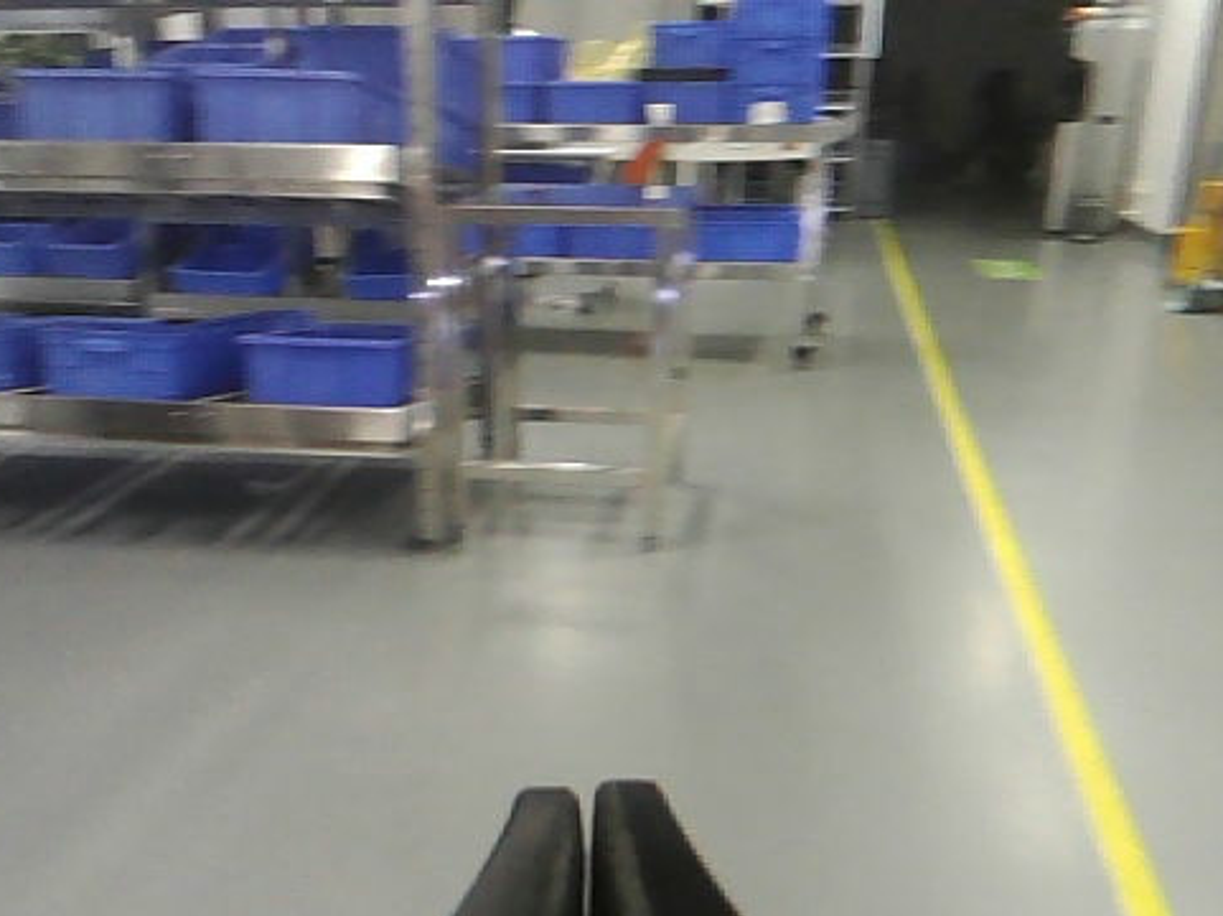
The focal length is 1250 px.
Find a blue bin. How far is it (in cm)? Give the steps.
Position in the image: (347, 362)
Edges: (245, 365), (413, 365)
Size in the image = 413 - 245 = 168 px
Actual size ≈ 37.3 cm
Distance from the camera = focal length · actual size / size in the image = 1250 · 37.3 / 168 = 277.5 cm
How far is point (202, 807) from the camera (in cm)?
188.5
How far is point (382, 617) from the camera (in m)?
2.568
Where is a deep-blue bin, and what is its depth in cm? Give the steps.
Position in the image: (69, 103)
Edges: (21, 105), (186, 105)
Size in the image = 186 - 21 = 165 px
Actual size ≈ 36.0 cm
Distance from the camera = focal length · actual size / size in the image = 1250 · 36.0 / 165 = 272.7 cm
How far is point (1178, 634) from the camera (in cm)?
248.1
